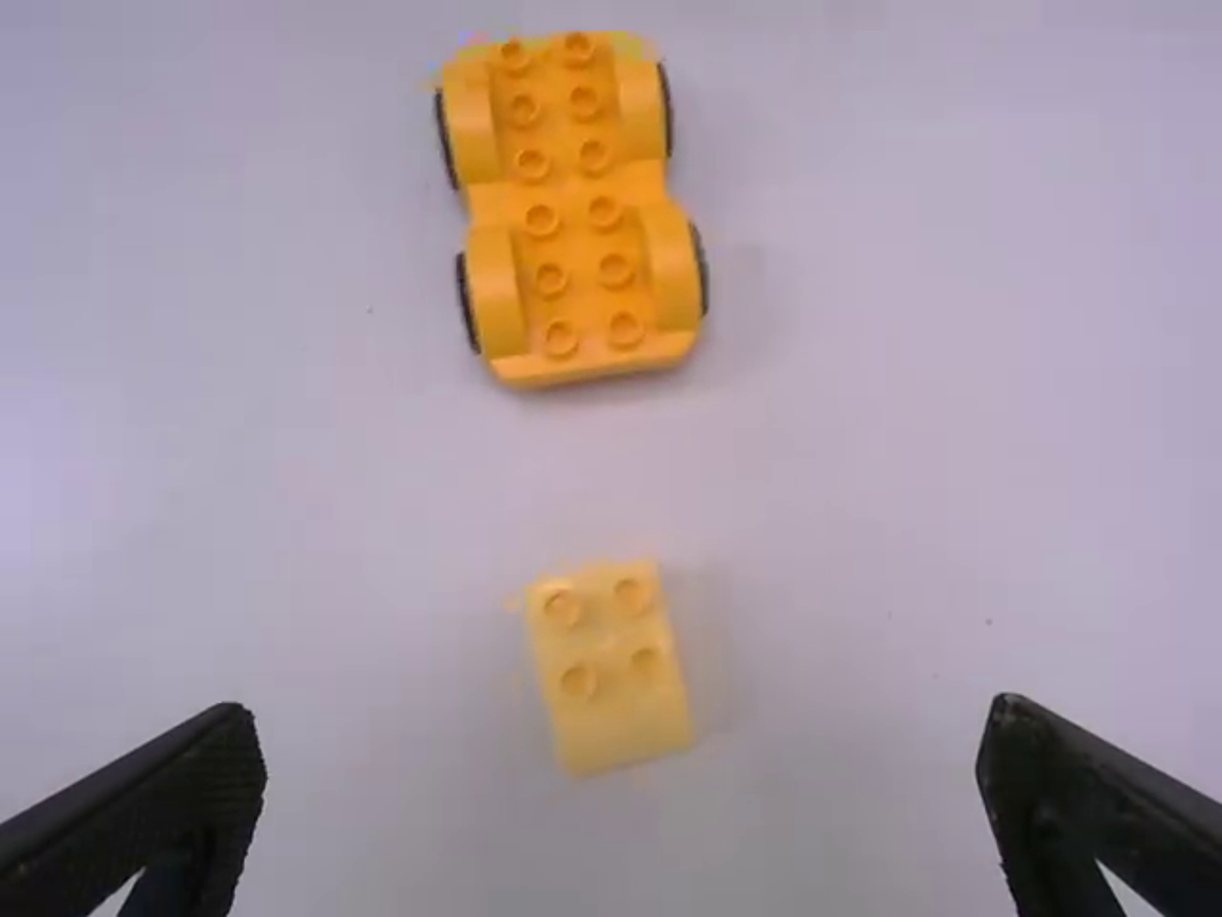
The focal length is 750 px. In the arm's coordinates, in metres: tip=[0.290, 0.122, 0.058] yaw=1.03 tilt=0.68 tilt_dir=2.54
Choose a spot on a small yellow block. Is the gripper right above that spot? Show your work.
Small yellow block: pixel (613, 688)
Where the gripper would land: (601, 696)
Offset right in the image ~ 0.003 m
Offset up in the image ~ 0.002 m
Image right, in the arm's axes = (cos(yaw), sin(yaw)) = (cos(1.03), sin(1.03)) = (0.515, 0.857)
Image up, in the arm's axes = (-sin(yaw), cos(yaw)) = (-0.857, 0.515)
Move = offset right * image right + offset up * image up = 0.003 * (0.515, 0.857) + 0.002 * (-0.857, 0.515) = (0.000, 0.004) m
Target = tip + move = (0.290, 0.122) + (0.000, 0.004) = (0.290, 0.126) m
Distance to move = sqrt(0.000**2 + 0.004**2) = 0.004 m
Lined up (within 0.02 m)? 0.004 < 0.02, so yes
